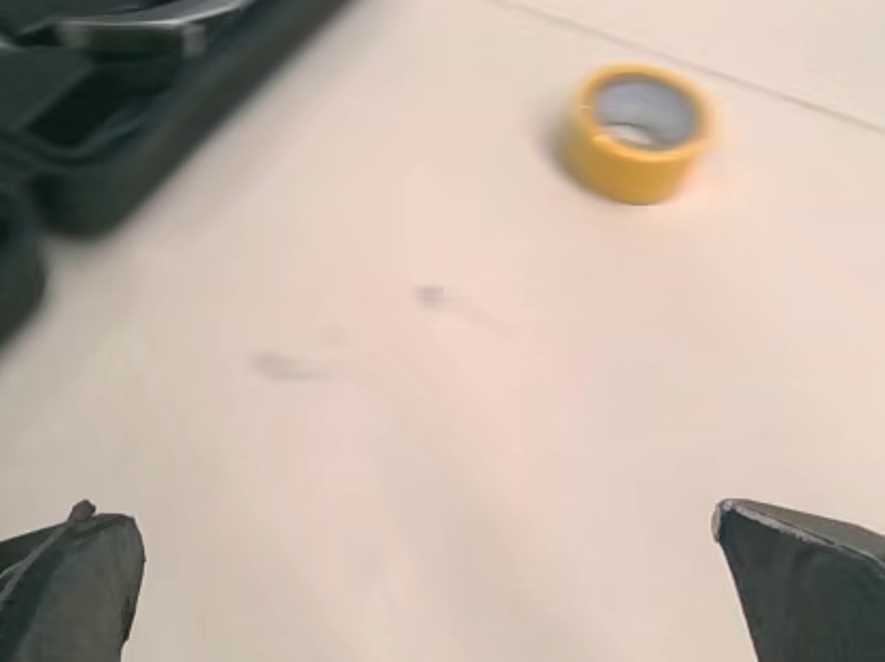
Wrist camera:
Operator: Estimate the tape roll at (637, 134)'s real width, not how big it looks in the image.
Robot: about 0.04m
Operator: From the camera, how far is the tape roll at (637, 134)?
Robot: about 0.27m
